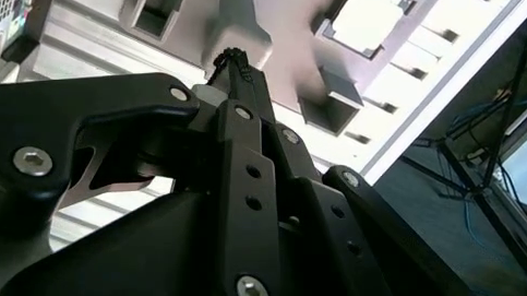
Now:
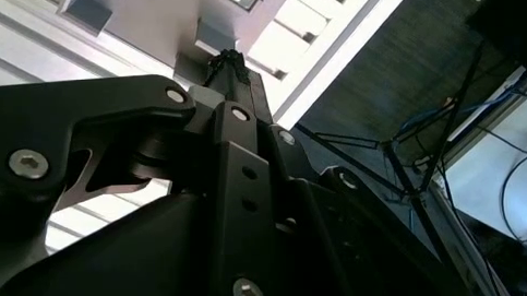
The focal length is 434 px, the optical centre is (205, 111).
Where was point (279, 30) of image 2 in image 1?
[393, 70]
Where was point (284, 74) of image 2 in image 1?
[394, 108]
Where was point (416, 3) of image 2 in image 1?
hidden
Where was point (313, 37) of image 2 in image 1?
[423, 74]
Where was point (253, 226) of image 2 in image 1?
on the gripper
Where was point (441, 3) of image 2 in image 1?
out of view
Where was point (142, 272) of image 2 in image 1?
on the gripper
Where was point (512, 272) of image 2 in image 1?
out of view
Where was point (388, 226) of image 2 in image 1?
on the gripper
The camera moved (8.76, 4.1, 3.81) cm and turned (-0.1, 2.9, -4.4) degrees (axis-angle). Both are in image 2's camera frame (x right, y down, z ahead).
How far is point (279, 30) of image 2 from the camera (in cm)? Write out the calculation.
In image 1: (393, 70)
Lens distortion: small
Corrected for the turn = (393, 70) rotated by (0.1, -2.9, 4.4) degrees = (370, 83)
Shift in x = 370 − 279 = 91 px
Pixels from centre = 370 − 205 = 165 px
Depth = (focal length × move right − pixels from centre × move ahead) ÷ shift = (434 × 8.76 − 165 × 3.81) ÷ 91 = (3801.84 − 628.65) ÷ 91 = 3173.19 ÷ 91 = 34.9 cm
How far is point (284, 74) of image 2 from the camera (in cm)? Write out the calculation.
In image 1: (394, 108)
Lens distortion: small
Corrected for the turn = (394, 108) rotated by (0.1, -2.9, 4.4) degrees = (368, 121)
Shift in x = 368 − 284 = 84 px
Pixels from centre = 368 − 205 = 163 px
Depth = (focal length × move right − pixels from centre × move ahead) ÷ shift = (434 × 8.76 − 163 × 3.81) ÷ 84 = (3801.84 − 621.03) ÷ 84 = 3180.81 ÷ 84 = 37.9 cm
